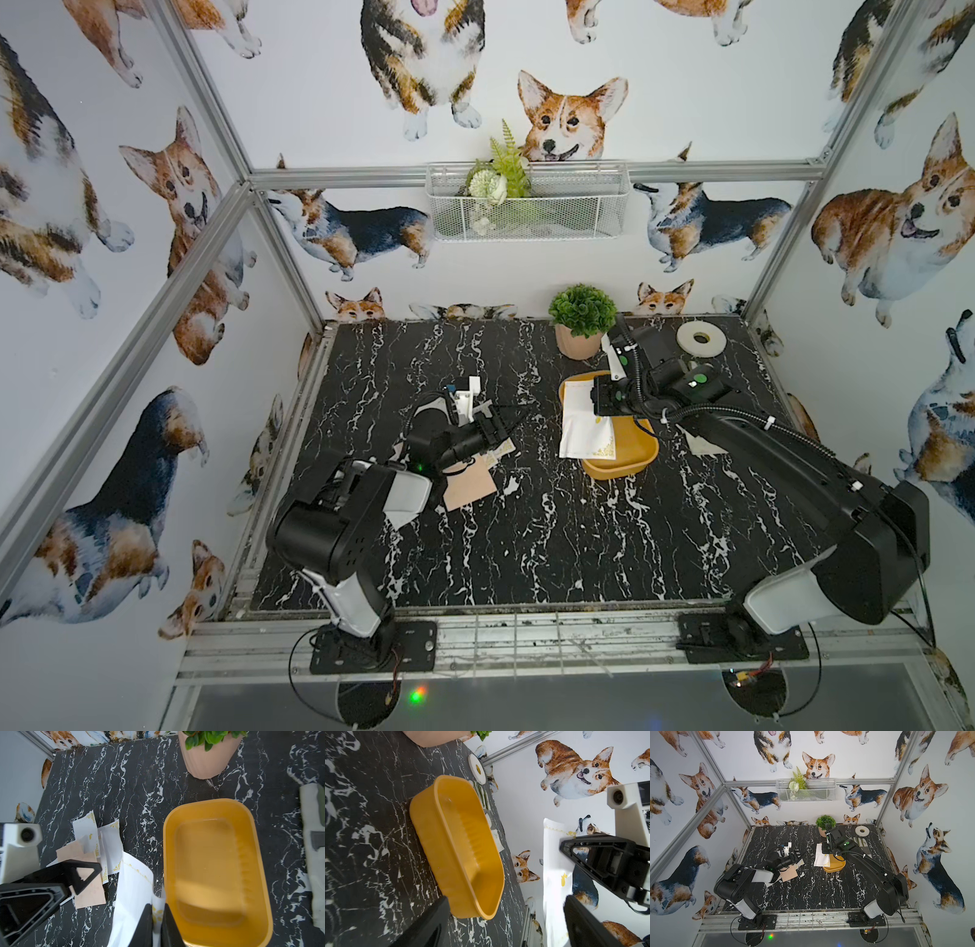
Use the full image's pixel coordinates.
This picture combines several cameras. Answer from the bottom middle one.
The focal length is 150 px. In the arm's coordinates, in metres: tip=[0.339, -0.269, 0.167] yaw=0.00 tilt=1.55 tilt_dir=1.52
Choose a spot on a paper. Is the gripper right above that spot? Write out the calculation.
Paper: at (555, 873)
Spot straight below the gripper: (340, 946)
Gap right in the image ≈ 0.085 m
Gap up in the image ≈ 0.079 m
Image right, in the arm's axes = (cos(yaw), sin(yaw)) = (cos(0.00), sin(0.00)) = (1.000, 0.000)
Image up, in the arm's axes = (-sin(yaw), cos(yaw)) = (0.000, 1.000)
Move = gap right × image right + gap up × image up = 0.085 × (1.000, 0.000) + 0.079 × (0.000, 1.000) = (0.085, 0.079) m
Goal = tip + move = (0.339, -0.269) + (0.085, 0.079) = (0.424, -0.190) m
Distance to move = √(0.085² + 0.079²) = 0.116 m
Lined up (within 0.02 m)? 0.116 ≥ 0.02, so no
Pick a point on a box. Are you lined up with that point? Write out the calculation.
Box: at (429, 837)
Spot straight below the gripper: (340, 946)
Gap right in the image ≈ -0.010 m (measured in the arm's xy plane; from this camera angle, the point appears right of the landing spot)
Gap up in the image ≈ 0.117 m
Image right, in the arm's axes = (cos(yaw), sin(yaw)) = (cos(0.00), sin(0.00)) = (1.000, 0.000)
Image up, in the arm's axes = (-sin(yaw), cos(yaw)) = (0.000, 1.000)
Move = gap right × image right + gap up × image up = -0.010 × (1.000, 0.000) + 0.117 × (0.000, 1.000) = (-0.010, 0.117) m
Goal = tip + move = (0.339, -0.269) + (-0.010, 0.117) = (0.329, -0.152) m
Distance to move = √((-0.010)² + 0.117²) = 0.117 m
Lined up (within 0.02 m)? 0.117 ≥ 0.02, so no
